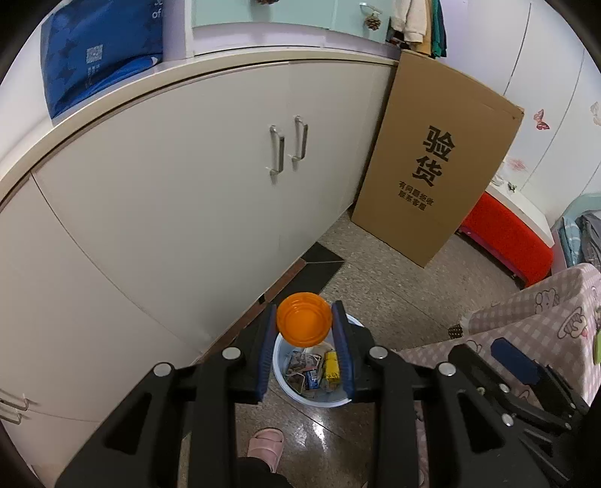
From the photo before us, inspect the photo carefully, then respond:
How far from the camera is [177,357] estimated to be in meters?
0.505

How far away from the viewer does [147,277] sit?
0.305 metres

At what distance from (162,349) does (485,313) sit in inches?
29.40

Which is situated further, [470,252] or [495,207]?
[470,252]

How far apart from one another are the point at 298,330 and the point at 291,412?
686 mm

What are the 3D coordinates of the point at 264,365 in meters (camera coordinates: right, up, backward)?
(-0.015, -0.044, -0.081)

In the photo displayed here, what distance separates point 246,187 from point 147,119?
9.17 inches

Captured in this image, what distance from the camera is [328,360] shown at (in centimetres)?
65.8

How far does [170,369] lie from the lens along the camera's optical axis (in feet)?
0.218

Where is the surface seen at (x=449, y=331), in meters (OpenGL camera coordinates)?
(0.410, -0.225, -0.522)

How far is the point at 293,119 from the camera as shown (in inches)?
15.17

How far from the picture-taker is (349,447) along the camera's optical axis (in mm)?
544

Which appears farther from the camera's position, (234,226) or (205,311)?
(205,311)

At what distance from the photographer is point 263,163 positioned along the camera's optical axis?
397 millimetres

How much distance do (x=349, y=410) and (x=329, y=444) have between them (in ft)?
0.458

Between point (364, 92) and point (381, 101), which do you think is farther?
point (381, 101)

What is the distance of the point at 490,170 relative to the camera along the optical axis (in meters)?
0.548

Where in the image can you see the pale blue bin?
(301, 394)
